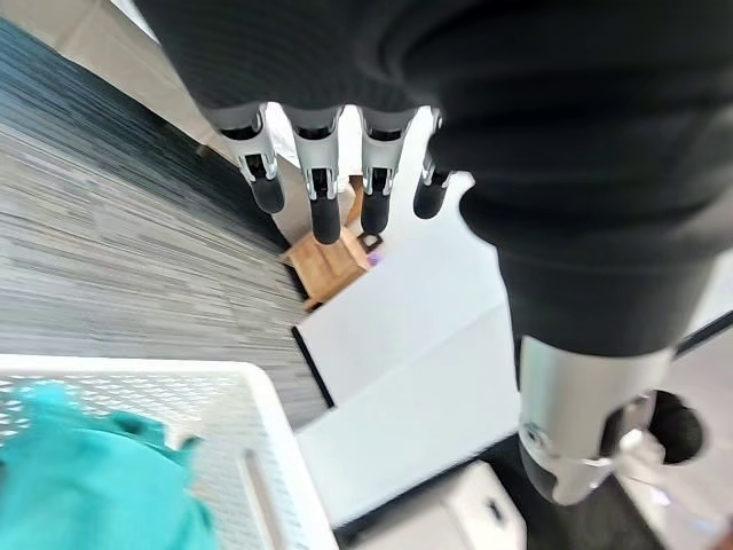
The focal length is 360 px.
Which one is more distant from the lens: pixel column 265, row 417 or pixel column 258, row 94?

pixel column 265, row 417

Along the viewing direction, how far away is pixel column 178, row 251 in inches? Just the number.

51.0

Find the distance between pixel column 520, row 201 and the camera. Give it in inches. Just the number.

3.0

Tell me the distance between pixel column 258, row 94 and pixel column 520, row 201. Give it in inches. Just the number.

2.4

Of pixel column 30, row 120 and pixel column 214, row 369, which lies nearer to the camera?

pixel column 214, row 369

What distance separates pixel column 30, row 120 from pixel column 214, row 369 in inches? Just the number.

50.8

